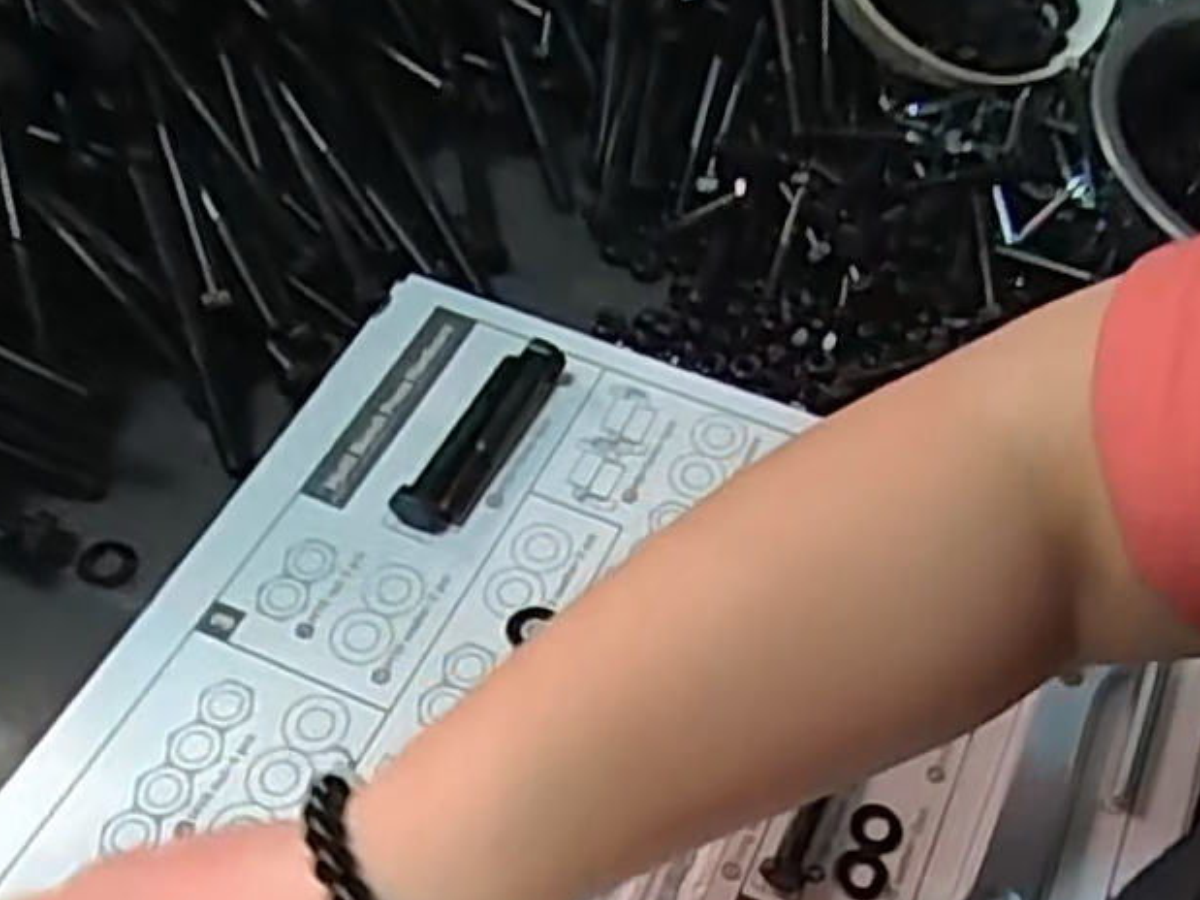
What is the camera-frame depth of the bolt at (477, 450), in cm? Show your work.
Edges: (557, 347), (412, 530)
True size across the line of sight ≈ 8.3 cm
Size in the image = √((557 - 412)² + (530 - 347)²) = 233 px
Focal length ≈ 1310 px
Depth = focal length × true size / size in the image = 1310 × 8.3 / 233 = 46.7 cm
